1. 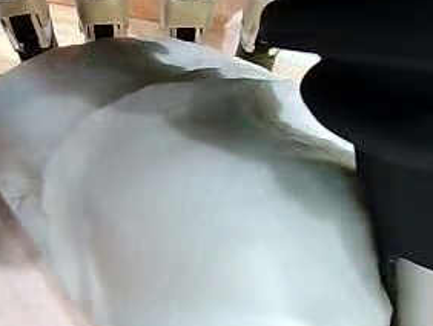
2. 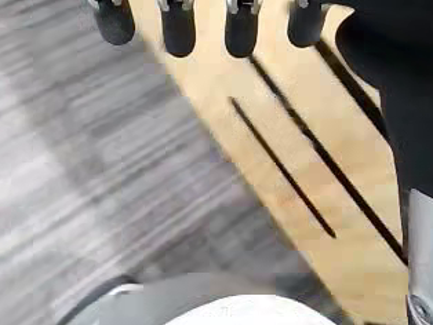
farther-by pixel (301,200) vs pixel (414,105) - 48.0 centimeters
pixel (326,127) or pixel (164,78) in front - Pixel (326,127)
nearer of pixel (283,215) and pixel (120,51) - Pixel (283,215)
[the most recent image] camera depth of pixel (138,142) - 69.2 centimeters
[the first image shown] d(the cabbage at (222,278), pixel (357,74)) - 2.9 centimeters
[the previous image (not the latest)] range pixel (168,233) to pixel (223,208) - 0.8 centimeters
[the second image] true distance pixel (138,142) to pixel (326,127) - 36.4 centimeters
